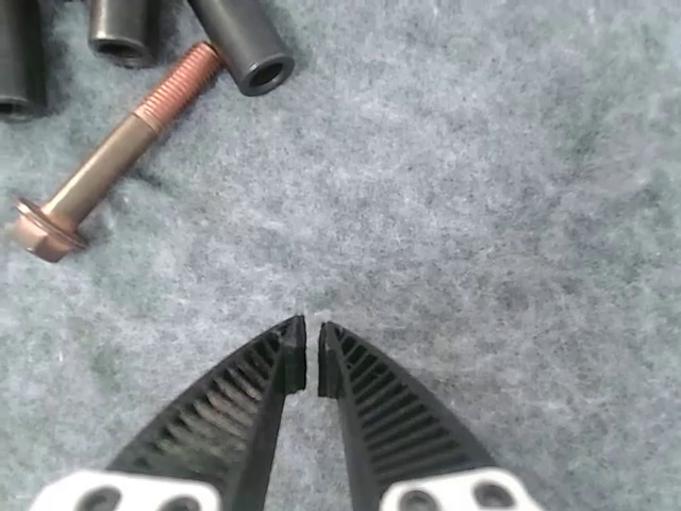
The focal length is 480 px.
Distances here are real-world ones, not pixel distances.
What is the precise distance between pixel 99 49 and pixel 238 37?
0.038m

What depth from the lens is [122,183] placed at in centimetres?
13.8

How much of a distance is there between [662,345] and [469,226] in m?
0.064

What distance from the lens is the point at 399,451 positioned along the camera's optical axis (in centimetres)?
8.4

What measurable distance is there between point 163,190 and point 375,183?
61mm

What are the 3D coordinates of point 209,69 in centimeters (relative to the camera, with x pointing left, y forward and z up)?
(4.0, 13.6, 5.3)

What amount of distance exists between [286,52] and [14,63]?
75 millimetres

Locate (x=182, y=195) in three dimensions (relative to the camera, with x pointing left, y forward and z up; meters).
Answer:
(0.049, 0.138, 0.017)

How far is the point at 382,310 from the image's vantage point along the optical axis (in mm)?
136

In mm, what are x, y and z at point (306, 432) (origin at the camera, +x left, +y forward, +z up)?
(12, 132, -49)

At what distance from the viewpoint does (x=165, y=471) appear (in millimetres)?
79

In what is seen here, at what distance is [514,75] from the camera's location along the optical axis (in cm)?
14.5

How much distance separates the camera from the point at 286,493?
0.130m

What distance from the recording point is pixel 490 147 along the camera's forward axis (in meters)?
0.143

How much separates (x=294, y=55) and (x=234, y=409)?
0.103 m

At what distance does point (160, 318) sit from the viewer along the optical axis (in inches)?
5.27

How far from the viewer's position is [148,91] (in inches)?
5.57

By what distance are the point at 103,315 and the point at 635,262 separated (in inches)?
5.95
